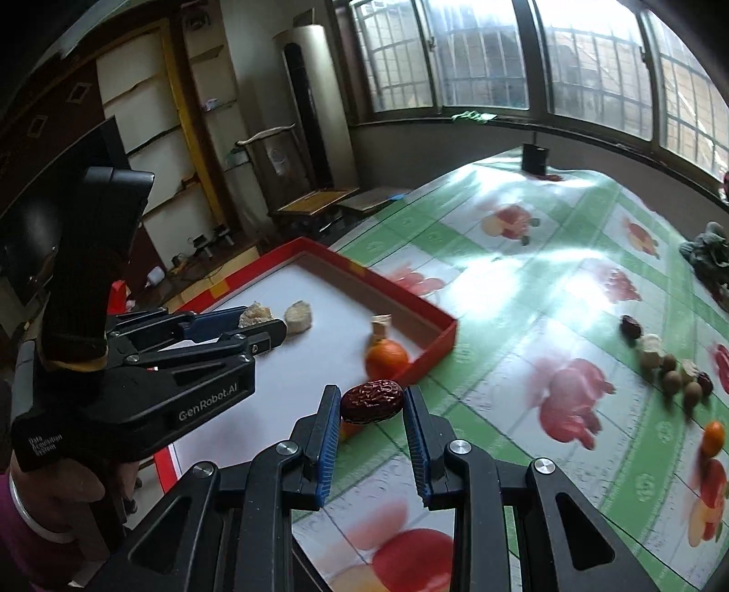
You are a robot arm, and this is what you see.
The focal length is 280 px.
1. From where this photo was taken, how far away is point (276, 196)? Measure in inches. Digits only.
61.2
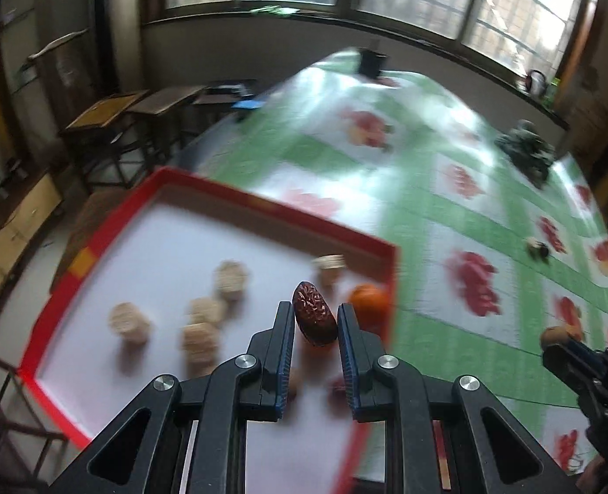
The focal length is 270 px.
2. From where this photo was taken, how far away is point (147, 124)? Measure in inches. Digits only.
45.8
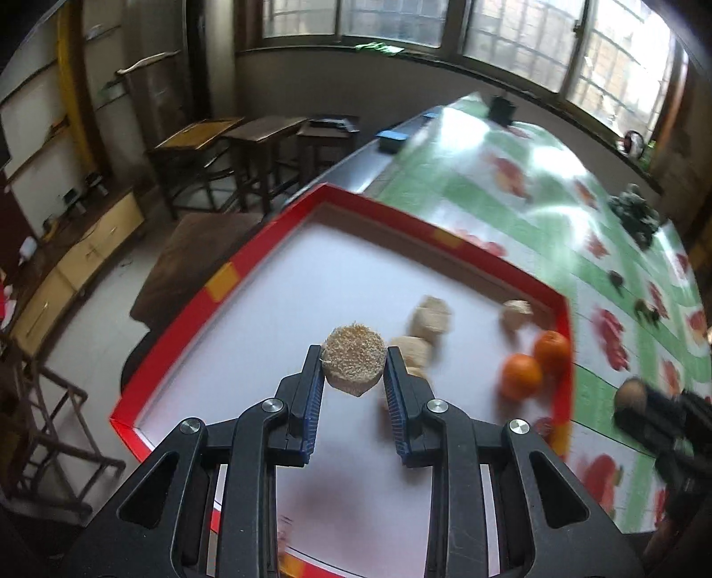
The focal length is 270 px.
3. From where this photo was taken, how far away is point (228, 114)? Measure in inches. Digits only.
54.0
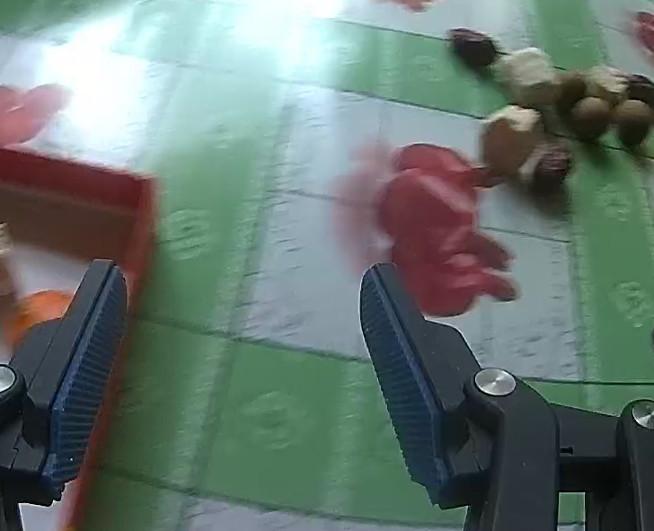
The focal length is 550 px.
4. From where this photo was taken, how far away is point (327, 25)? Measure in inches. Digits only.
11.6
